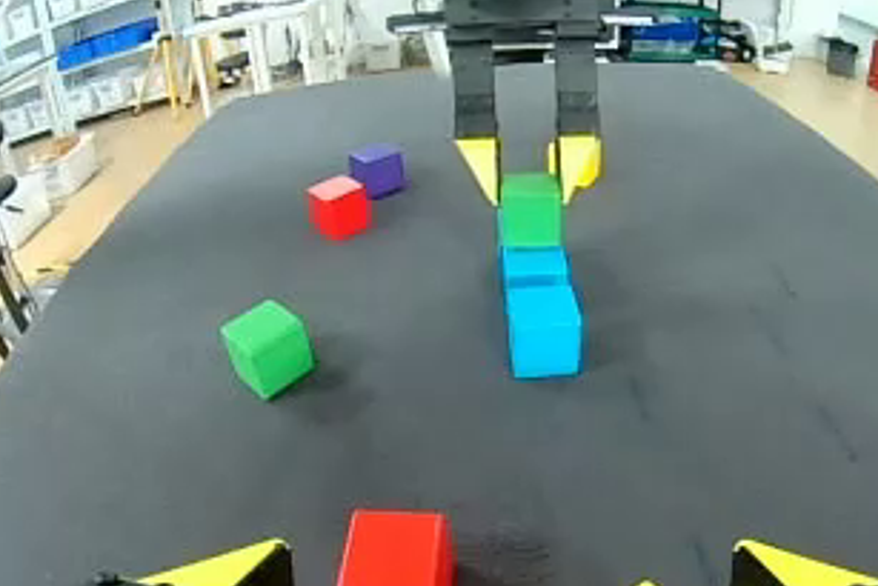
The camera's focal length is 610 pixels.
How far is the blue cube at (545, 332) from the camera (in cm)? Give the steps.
Physical size ≈ 4.2 cm
Edge pixels: (542, 284), (549, 375)
Apparent size = √((549 − 542)² + (375 − 284)²) = 91 px
Distance from the camera = focal length × physical size ÷ apparent size = 610 × 4.2 ÷ 91 = 28.2 cm
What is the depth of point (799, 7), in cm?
405.3
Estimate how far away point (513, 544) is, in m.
0.21
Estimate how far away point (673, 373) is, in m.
0.28
